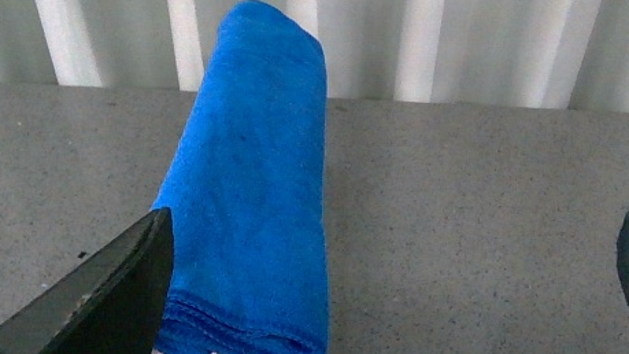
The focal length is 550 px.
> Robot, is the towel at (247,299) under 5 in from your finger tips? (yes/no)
No.
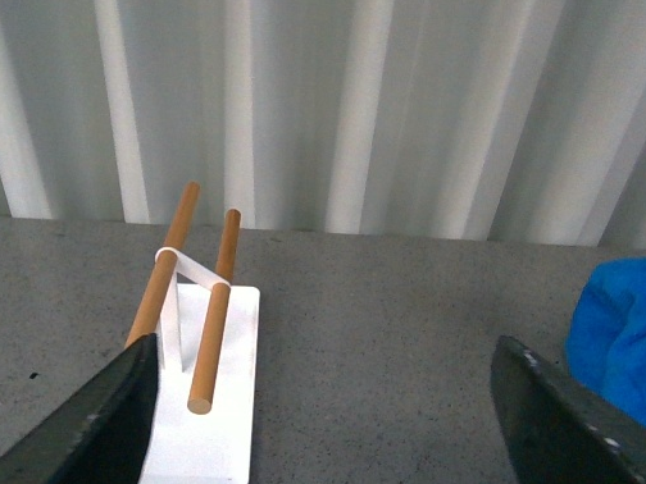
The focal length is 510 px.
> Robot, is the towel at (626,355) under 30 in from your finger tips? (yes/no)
Yes.
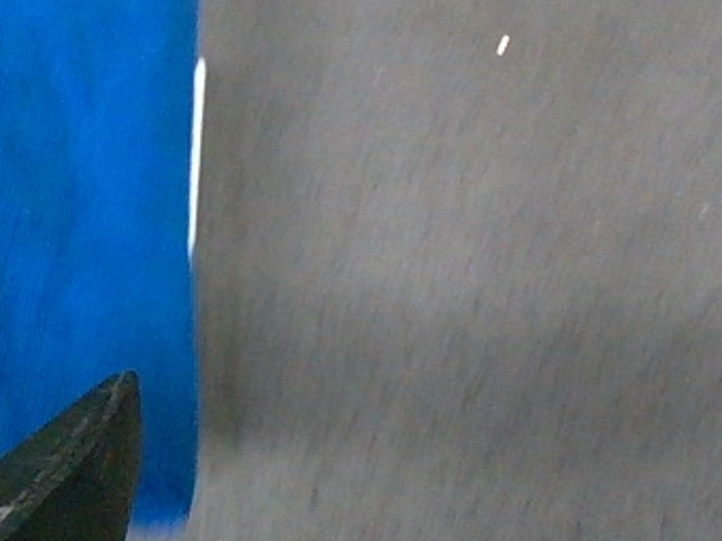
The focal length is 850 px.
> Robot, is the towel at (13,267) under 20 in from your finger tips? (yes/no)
Yes.
